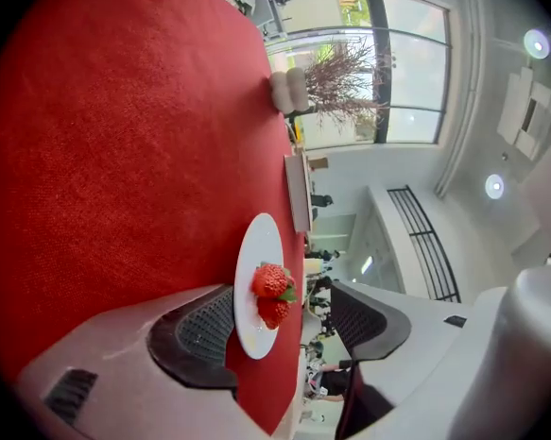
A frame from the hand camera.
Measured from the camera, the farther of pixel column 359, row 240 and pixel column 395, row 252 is pixel column 359, row 240.
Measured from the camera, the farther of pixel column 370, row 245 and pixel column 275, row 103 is pixel column 370, row 245.
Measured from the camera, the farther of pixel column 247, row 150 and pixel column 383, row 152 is pixel column 383, row 152.
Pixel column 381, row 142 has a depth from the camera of 2.86 metres.
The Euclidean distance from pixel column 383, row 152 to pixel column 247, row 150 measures 4.10 metres.
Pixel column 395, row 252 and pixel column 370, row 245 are 2.03 metres apart.
